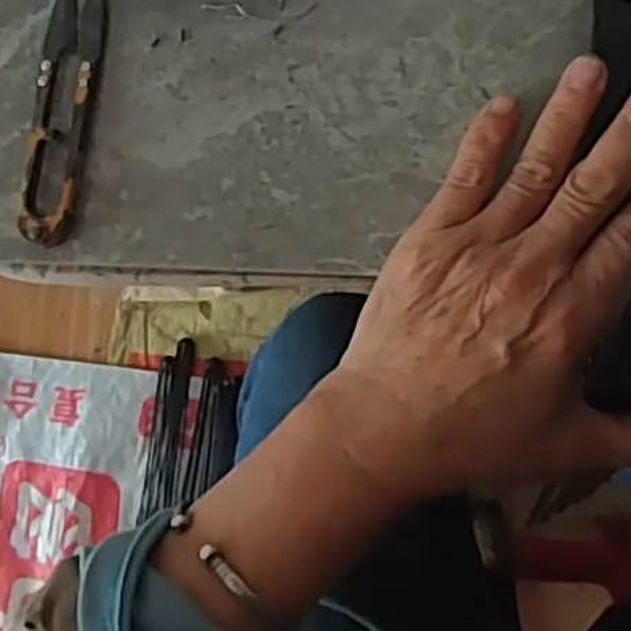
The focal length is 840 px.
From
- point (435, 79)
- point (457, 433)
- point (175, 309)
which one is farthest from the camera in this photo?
point (175, 309)

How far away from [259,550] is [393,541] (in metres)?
0.242

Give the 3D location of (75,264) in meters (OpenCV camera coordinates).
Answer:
(-0.099, -0.022, 0.349)

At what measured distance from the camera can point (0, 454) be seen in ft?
3.804

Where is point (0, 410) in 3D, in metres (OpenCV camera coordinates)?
(-0.420, 0.122, 1.158)

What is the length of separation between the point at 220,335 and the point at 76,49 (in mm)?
790

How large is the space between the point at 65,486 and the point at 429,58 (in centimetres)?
94.4

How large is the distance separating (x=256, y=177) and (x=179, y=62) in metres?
0.061

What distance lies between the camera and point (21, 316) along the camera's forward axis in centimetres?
119.7

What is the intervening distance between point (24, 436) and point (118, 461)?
5.36 inches

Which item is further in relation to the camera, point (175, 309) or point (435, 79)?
point (175, 309)

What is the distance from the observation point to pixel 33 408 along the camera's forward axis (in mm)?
1154

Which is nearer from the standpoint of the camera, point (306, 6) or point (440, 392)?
point (440, 392)

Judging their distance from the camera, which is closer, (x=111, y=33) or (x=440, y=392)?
(x=440, y=392)

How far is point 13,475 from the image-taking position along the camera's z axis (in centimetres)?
115.5

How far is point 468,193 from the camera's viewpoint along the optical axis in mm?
306

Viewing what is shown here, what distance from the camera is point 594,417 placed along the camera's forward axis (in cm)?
30.1

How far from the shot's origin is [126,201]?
0.341 metres

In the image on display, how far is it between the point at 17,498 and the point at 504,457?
995mm

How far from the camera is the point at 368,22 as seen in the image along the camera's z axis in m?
0.332

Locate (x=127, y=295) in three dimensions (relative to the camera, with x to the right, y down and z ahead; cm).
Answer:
(-25.3, -3.0, 114.5)

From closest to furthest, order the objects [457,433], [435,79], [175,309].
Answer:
1. [457,433]
2. [435,79]
3. [175,309]

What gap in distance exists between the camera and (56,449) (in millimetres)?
1147
